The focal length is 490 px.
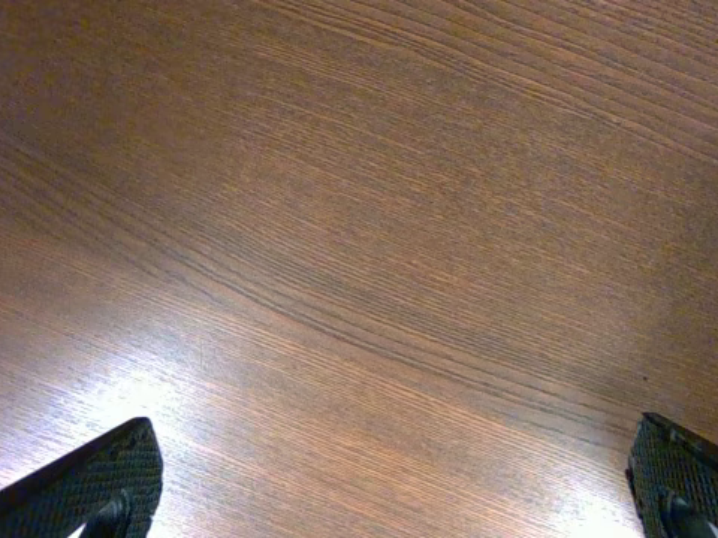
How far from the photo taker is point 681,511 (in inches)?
3.01

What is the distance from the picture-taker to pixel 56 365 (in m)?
0.339

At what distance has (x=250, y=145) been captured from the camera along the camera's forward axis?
283 mm

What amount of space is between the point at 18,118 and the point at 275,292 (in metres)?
0.189

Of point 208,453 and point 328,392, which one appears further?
point 208,453

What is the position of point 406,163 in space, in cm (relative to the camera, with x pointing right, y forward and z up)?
(2.6, 26.6, 5.8)

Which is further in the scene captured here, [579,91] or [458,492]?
[458,492]

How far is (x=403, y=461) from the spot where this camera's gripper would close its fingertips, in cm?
22.4

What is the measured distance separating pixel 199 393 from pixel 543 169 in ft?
0.821

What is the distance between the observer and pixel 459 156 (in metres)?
0.259

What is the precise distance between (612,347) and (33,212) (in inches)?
14.15

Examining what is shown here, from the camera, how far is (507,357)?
27.4 centimetres

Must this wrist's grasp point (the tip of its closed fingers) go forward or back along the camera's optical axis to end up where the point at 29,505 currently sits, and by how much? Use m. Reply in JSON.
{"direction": "back", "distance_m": 0.028}

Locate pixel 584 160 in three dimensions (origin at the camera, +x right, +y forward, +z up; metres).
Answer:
(0.119, 0.246, 0.057)

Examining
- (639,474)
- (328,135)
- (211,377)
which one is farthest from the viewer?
(211,377)

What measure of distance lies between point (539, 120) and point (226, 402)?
25.2cm

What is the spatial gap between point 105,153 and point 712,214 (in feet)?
1.130

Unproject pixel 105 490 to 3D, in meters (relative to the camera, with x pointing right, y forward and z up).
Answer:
(-0.041, 0.081, -0.036)

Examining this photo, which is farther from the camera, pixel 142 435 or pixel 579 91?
pixel 579 91

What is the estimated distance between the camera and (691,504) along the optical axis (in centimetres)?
7.2

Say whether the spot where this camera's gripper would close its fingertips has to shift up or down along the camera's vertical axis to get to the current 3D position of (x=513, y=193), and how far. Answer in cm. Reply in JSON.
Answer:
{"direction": "up", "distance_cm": 7.5}

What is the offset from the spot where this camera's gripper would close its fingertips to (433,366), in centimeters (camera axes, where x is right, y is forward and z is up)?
(3.7, 19.0, -2.4)

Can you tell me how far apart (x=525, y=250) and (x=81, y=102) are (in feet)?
0.894

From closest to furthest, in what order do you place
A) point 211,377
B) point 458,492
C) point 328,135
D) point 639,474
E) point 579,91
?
point 639,474 < point 579,91 < point 328,135 < point 458,492 < point 211,377

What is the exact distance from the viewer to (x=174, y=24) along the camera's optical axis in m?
0.279

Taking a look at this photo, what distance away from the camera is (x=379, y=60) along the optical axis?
25.9 centimetres

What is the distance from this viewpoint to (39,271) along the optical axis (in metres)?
0.328
